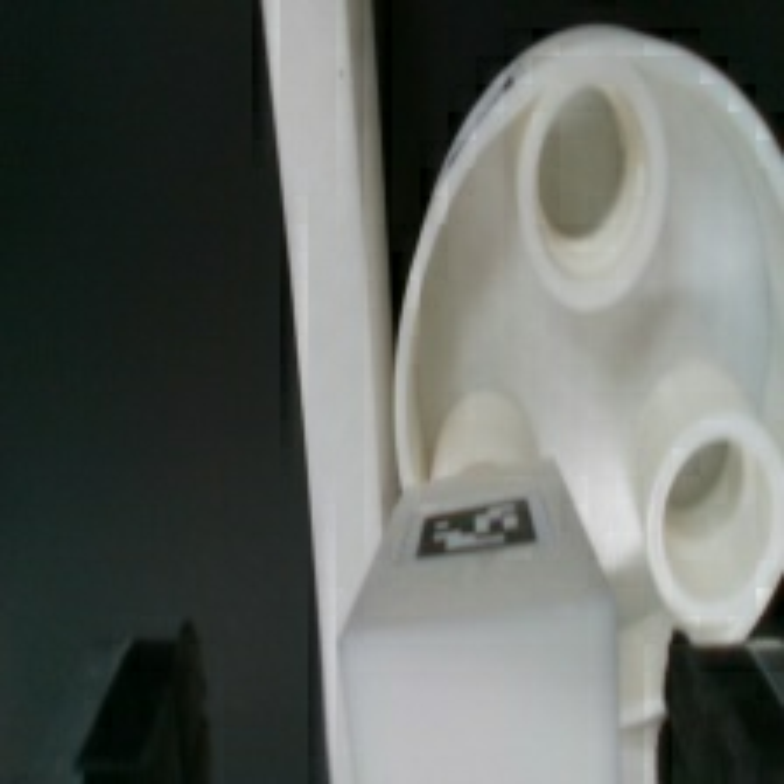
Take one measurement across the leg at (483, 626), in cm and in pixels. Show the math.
Physical span ≈ 3.4 cm
Endpoints: (348, 626), (610, 626)
Span in the image = 610 - 348 = 262 px
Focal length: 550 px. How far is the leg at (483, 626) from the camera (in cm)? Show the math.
Distance = focal length * physical span / span in the image = 550 * 3.4 / 262 = 7.1 cm
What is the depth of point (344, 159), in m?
0.136
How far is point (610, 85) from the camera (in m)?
0.124
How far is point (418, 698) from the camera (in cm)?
7.3
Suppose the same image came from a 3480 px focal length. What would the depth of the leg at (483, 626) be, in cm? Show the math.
Distance = focal length * physical span / span in the image = 3480 * 3.4 / 262 = 45.2 cm
